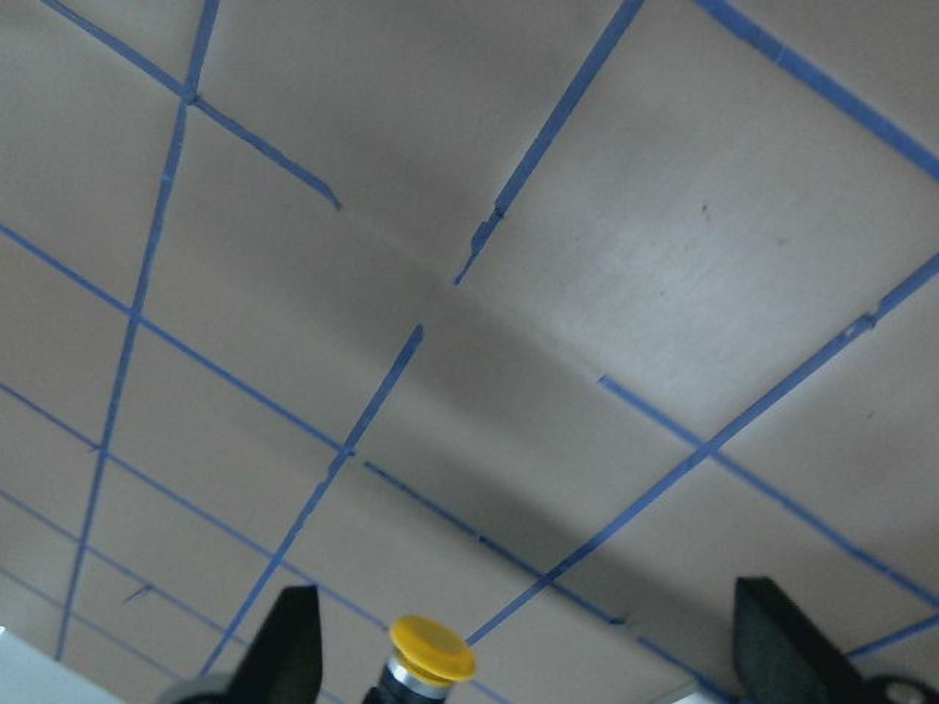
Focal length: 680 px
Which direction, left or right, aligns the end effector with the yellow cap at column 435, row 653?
left
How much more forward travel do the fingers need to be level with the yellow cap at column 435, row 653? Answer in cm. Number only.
20.4
